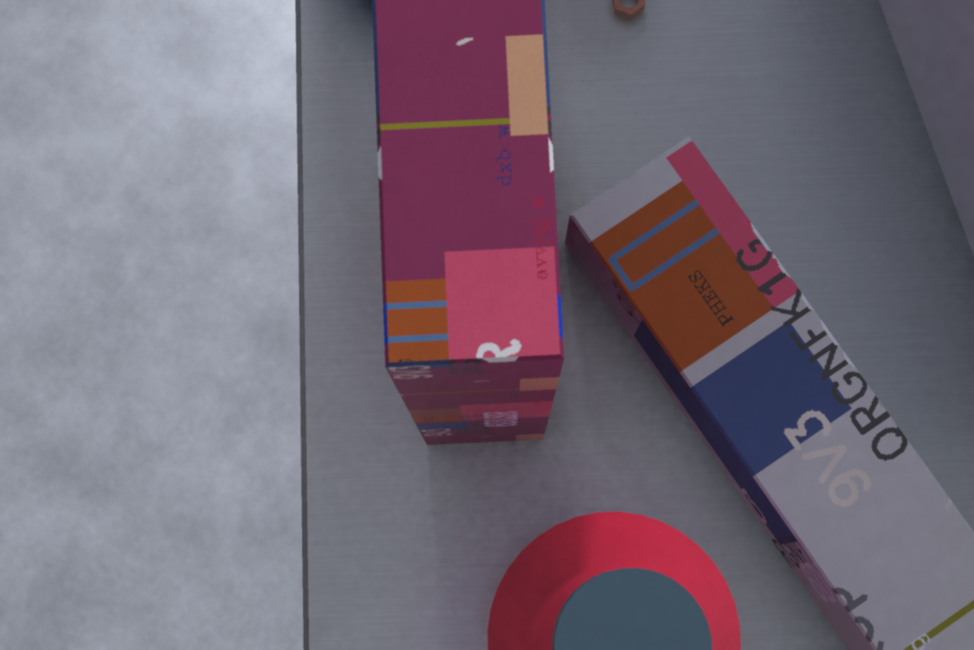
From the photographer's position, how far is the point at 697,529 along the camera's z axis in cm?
48.6

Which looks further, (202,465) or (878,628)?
(202,465)

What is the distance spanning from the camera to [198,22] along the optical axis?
129.8cm

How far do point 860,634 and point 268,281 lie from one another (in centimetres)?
87.0

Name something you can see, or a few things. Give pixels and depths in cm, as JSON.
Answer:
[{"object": "box", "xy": [468, 216], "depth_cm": 32.2}]

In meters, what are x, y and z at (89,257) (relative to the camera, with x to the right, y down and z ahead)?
(-0.313, -0.053, 1.267)

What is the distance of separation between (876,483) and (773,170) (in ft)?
0.360

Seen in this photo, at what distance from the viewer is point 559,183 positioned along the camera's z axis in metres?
0.504

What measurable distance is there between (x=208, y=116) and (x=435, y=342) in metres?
1.005

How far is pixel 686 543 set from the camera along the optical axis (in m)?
0.358

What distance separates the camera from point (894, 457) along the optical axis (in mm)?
449

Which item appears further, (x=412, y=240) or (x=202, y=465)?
(x=202, y=465)

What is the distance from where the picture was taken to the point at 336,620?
0.482 meters

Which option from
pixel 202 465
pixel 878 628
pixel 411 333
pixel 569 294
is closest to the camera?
pixel 411 333

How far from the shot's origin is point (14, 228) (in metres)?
1.272

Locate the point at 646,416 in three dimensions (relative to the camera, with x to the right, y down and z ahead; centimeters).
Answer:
(4.9, 2.8, 49.1)

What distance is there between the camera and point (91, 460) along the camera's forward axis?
124.1 cm

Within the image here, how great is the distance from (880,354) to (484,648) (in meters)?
0.151
